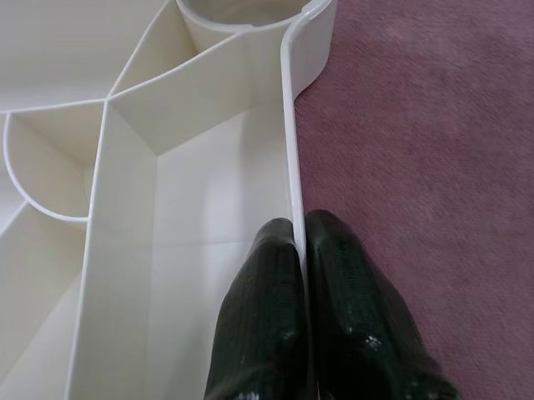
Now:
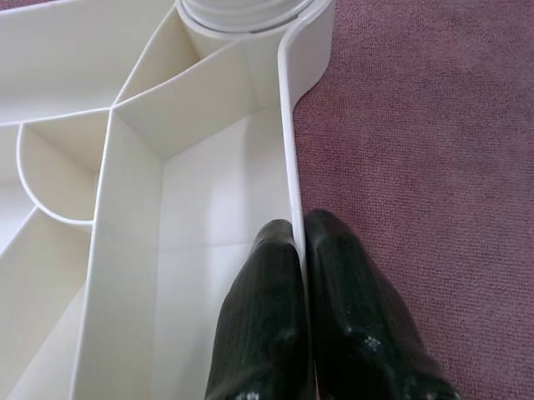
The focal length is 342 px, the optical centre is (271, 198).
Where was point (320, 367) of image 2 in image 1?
on the gripper
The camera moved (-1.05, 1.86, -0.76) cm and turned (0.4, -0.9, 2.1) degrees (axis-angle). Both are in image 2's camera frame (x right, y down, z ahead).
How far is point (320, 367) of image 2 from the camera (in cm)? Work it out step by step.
In image 1: it moves with the camera, so can't triangulate
Depth ≈ 6.4 cm
